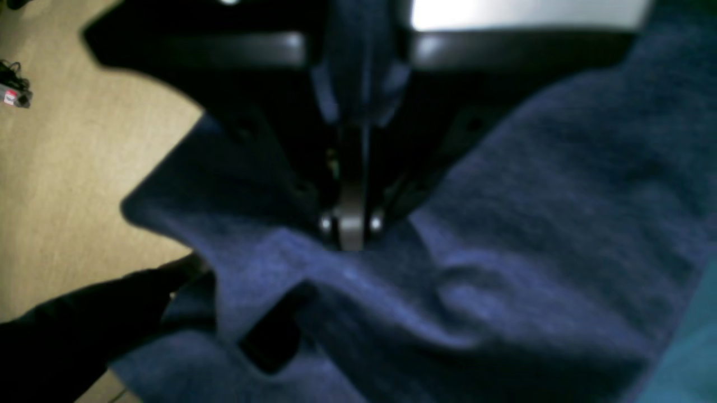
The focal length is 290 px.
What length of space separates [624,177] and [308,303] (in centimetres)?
15.6

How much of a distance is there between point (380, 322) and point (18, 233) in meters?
1.806

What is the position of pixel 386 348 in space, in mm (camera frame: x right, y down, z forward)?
(14, 71, 141)

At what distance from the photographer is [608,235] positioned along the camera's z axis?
0.442ft

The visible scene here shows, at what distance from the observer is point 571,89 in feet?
0.458

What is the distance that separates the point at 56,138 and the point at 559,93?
5.258 ft

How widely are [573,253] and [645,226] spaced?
0.097 ft

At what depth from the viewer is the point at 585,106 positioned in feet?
0.456

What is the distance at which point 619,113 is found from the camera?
0.135 m

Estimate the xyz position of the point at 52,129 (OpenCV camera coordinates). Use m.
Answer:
(-1.167, -0.272, 1.133)

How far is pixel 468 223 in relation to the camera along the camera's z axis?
0.477 ft

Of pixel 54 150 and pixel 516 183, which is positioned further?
pixel 54 150

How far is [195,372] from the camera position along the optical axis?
0.156 m

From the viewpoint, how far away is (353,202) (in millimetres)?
97

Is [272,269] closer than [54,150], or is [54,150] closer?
[272,269]

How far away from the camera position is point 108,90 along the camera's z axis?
3.511 ft
